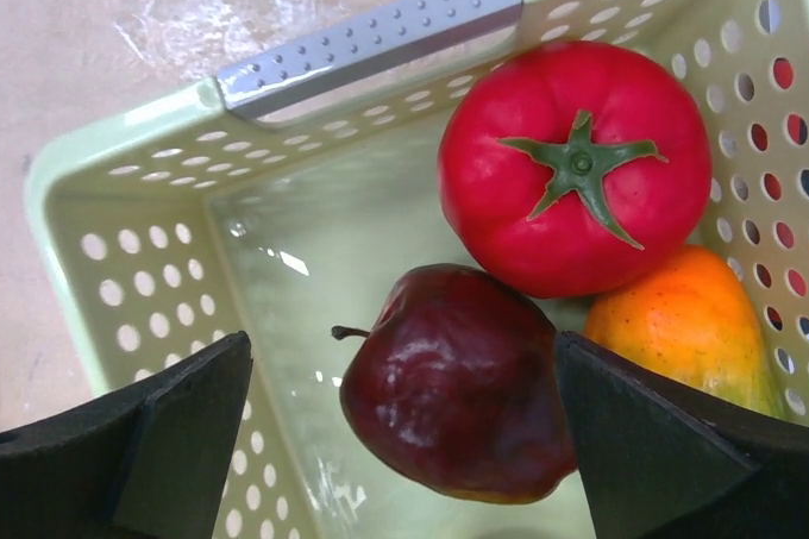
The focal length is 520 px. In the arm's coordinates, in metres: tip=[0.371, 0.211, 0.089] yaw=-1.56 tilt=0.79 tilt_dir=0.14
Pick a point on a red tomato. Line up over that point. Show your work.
Red tomato: pixel (575, 155)
Spot straight below the gripper: (403, 349)
Offset right in the picture ~ 0.048 m
Offset up in the picture ~ 0.054 m
Picture right, in the arm's axes = (cos(yaw), sin(yaw)) = (cos(-1.56), sin(-1.56)) = (0.011, -1.000)
Picture up, in the arm's axes = (-sin(yaw), cos(yaw)) = (1.000, 0.011)
Move = offset right * picture right + offset up * picture up = 0.048 * (0.011, -1.000) + 0.054 * (1.000, 0.011) = (0.055, -0.047) m
New position = tip + move = (0.371, 0.211) + (0.055, -0.047) = (0.426, 0.164) m
Distance to move = sqrt(0.055**2 + (-0.047)**2) = 0.072 m
Lined up before the move (within 0.02 m)? 0.072 >= 0.02, so no
